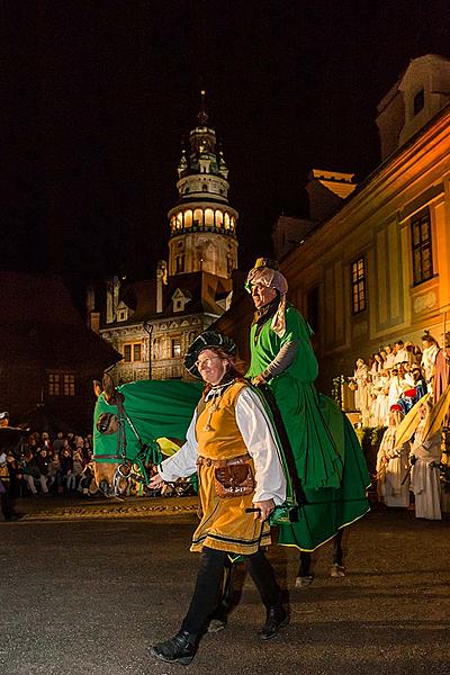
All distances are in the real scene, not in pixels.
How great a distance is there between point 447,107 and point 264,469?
44.4 feet

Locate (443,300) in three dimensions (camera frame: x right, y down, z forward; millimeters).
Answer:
(4881, -816, 17219)

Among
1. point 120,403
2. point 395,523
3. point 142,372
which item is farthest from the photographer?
point 142,372

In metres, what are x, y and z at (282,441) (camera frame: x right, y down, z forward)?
(0.41, 0.73, 5.44)

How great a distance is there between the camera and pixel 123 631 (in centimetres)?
520

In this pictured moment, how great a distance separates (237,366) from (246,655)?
1.83 meters

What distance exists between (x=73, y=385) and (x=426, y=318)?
29812 mm

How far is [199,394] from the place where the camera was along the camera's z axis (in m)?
6.46

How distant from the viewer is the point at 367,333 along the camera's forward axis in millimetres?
21672

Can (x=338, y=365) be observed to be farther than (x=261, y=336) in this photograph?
Yes

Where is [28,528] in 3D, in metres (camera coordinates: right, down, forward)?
(-3.26, 3.16, 12.80)

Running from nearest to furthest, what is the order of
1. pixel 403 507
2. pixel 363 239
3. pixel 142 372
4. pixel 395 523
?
pixel 395 523 → pixel 403 507 → pixel 363 239 → pixel 142 372

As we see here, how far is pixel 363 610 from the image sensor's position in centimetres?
575

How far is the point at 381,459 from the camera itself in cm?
1478

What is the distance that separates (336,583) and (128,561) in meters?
2.61

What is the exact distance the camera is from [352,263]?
23.0 metres

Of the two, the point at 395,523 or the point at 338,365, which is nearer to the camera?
the point at 395,523

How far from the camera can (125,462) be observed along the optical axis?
242 inches

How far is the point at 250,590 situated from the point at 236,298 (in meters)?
33.7

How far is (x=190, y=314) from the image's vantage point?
7206cm

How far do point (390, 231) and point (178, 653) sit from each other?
56.0 ft

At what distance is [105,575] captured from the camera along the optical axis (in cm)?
758

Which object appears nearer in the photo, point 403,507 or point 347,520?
point 347,520
